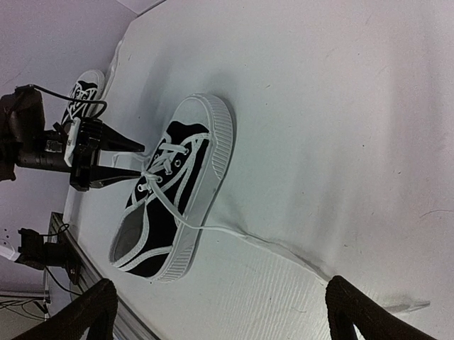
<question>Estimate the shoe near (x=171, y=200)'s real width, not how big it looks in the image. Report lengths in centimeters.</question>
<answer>8.6 cm</answer>
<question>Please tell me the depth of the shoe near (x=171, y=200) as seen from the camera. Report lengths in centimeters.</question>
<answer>25.6 cm</answer>
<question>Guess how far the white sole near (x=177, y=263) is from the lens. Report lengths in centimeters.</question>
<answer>26.9 cm</answer>
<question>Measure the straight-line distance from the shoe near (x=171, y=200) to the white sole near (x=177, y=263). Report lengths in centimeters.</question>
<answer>7.9 cm</answer>
